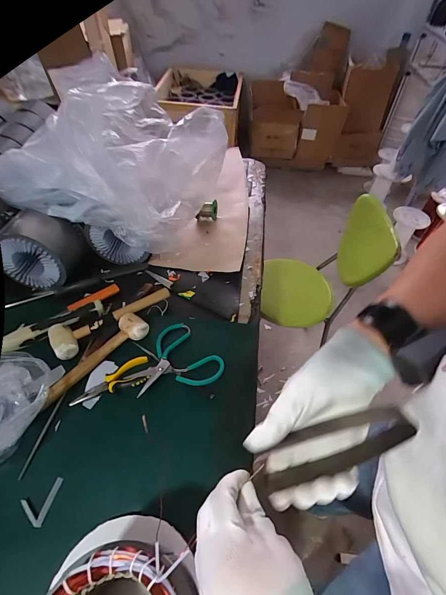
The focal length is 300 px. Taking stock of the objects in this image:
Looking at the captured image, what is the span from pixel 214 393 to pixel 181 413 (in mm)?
70

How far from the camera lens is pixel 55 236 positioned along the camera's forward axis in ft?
2.407

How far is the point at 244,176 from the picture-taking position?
1173 mm

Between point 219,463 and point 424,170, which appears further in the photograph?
point 424,170

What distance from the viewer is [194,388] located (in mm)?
560

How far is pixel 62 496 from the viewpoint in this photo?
45.1 cm

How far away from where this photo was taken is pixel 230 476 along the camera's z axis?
27.0cm

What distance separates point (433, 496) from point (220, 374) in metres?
0.376

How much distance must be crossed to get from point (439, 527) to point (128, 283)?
2.328 ft

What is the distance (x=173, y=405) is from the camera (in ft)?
1.769

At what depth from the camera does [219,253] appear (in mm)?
863

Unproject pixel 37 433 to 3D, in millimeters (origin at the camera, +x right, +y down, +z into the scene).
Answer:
(-321, 236, 515)

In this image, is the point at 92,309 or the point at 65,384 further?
the point at 92,309

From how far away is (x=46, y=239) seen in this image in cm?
72.7

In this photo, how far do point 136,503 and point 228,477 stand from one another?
0.890 feet

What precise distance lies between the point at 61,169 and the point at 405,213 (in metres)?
2.229

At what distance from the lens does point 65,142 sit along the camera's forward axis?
61.5cm

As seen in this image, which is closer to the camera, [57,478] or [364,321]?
[364,321]

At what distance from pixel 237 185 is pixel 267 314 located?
489 millimetres

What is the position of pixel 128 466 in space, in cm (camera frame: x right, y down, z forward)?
(-15.2, 27.4, 47.8)

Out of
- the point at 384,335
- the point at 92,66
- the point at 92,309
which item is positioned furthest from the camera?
the point at 92,66

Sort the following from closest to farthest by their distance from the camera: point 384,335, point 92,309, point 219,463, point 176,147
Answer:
point 384,335, point 219,463, point 92,309, point 176,147

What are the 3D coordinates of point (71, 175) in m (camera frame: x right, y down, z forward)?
(-0.313, -0.248, 0.640)
